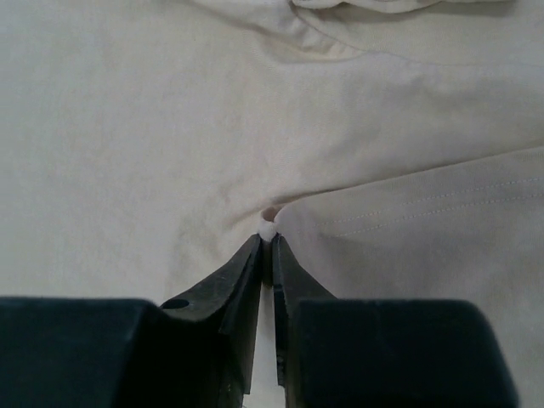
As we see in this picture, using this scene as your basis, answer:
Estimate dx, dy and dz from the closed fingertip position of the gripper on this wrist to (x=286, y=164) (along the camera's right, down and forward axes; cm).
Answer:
(0.9, -3.8, 2.1)

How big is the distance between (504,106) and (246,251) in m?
0.134

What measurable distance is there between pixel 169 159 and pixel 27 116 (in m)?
0.088

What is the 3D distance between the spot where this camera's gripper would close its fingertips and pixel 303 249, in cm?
2.7

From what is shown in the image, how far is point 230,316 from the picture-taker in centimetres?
8.5

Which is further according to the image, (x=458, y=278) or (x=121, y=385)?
(x=458, y=278)

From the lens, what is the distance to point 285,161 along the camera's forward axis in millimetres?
170

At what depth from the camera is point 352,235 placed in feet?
0.550

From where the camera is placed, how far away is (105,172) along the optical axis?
0.185 meters

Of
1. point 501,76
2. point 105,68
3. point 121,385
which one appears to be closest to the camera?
point 121,385

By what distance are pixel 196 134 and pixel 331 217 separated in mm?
82

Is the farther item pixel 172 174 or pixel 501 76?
pixel 172 174

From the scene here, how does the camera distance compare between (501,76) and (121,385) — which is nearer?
(121,385)

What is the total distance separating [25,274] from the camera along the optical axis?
0.666 ft

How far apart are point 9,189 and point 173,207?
0.104 meters

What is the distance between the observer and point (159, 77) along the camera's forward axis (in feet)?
0.568

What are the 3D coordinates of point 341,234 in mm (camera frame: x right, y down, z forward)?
(31, 16, 169)

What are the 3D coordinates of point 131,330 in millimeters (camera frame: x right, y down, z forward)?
(-17, 15, 38)

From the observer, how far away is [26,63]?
0.183 metres

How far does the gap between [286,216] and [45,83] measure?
0.152m

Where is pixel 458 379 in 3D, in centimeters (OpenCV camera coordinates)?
(1.6, 1.6, 2.9)

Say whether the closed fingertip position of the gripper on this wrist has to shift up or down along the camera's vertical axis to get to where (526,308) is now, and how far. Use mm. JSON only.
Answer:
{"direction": "down", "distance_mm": 34}

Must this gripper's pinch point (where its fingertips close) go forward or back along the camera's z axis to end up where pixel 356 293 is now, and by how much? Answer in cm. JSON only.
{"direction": "forward", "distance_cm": 2.3}

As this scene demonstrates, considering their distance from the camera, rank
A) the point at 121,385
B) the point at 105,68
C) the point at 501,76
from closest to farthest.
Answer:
the point at 121,385
the point at 501,76
the point at 105,68

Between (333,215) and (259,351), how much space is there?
0.272 feet

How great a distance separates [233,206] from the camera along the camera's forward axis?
0.178 m

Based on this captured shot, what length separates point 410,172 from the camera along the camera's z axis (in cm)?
16.1
